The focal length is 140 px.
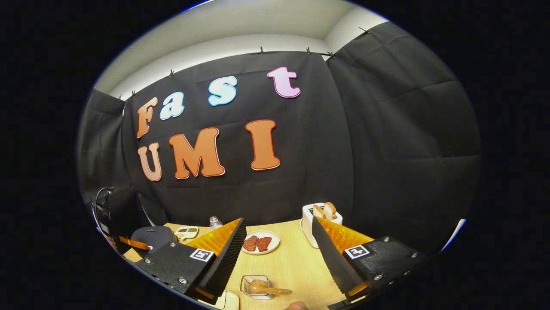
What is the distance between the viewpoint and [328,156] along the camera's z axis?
778mm

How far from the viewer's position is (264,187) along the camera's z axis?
75.1 cm

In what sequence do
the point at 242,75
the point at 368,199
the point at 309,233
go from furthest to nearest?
the point at 242,75, the point at 368,199, the point at 309,233

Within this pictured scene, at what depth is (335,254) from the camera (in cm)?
6.9

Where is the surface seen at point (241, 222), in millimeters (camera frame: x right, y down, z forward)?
(-39, 82, 135)

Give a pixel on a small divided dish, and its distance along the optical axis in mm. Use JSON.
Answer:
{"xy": [185, 232], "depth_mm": 583}

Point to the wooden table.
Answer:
(296, 263)

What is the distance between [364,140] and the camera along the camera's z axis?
67.8 cm

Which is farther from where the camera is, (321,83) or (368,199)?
(321,83)

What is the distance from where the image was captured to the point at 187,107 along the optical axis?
0.675 meters

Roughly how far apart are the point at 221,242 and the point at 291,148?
699 millimetres

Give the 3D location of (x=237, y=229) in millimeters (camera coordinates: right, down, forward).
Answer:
(-39, 82, 118)

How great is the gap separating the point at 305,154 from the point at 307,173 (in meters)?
0.122

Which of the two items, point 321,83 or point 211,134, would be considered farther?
point 321,83

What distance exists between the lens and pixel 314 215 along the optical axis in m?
0.480

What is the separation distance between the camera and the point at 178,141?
2.191 ft

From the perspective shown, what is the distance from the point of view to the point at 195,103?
2.229 feet

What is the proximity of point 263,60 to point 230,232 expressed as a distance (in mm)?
1029

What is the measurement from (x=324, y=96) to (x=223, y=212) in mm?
1025
